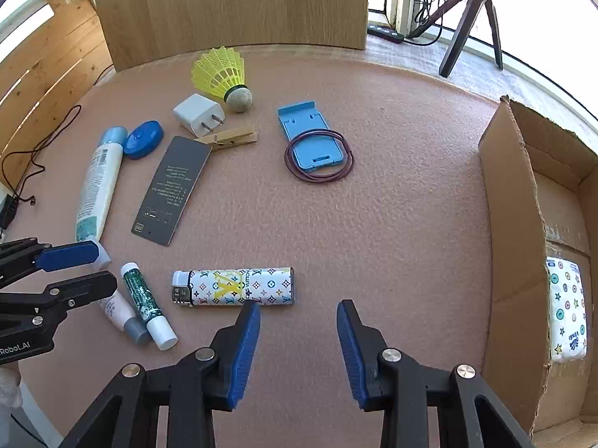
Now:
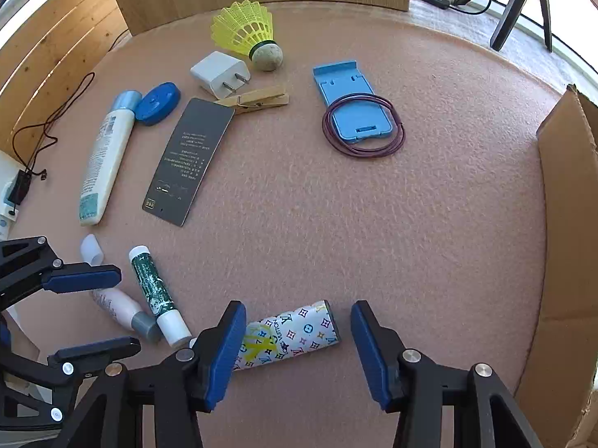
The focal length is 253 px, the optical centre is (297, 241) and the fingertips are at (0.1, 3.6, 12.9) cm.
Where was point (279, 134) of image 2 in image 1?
[249, 166]
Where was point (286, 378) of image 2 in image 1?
[264, 371]
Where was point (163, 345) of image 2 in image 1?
[151, 347]
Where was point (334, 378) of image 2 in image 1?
[304, 366]
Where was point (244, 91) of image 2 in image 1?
[220, 130]
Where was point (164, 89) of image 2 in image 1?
[149, 127]
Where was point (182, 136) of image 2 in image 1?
[167, 168]
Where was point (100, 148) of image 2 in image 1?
[95, 177]
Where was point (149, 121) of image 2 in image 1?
[136, 155]
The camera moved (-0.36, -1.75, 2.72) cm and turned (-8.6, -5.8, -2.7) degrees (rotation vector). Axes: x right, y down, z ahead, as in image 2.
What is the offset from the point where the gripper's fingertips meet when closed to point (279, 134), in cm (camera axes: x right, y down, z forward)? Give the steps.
Same point in image 1: (249, 166)
Lens distortion: too large to triangulate
Estimated depth ≈ 15.9 cm
Right of the camera ≈ -1.2 cm
Down from the camera ≈ -7.2 cm
From the fingertips = (right, down, depth) - fingertips = (-1.2, -7.2, 15.9) - (0.1, 3.6, 12.9) = (-1.3, -10.8, 3.0) cm
Between the fingers? no
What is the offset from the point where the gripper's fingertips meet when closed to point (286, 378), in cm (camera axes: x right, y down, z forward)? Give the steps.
Same point in image 1: (264, 371)
Lens distortion: noticeable, but triangulation still works here
Without the rotation = (264, 371) rotated by (8.6, 5.8, 2.7) degrees = (286, 324)
Shift in y = 324 - 378 = -54 px
Pixels from centre = 324 - 241 = 83 px
Depth = (focal length · move down - pixels from centre · move ahead) / shift = (253 · (-1.75) - 83 · 2.72) / (-54) = (-442.75 - 225.76) / (-54) = -668.51 / (-54) = 12.4 cm
Right of the camera ≈ -0.6 cm
Down from the camera ≈ 7.5 cm
From the fingertips = (right, down, depth) - fingertips = (-0.6, 7.5, 12.4) - (0.1, 3.6, 12.9) = (-0.7, 3.9, -0.5) cm
Between the fingers? no
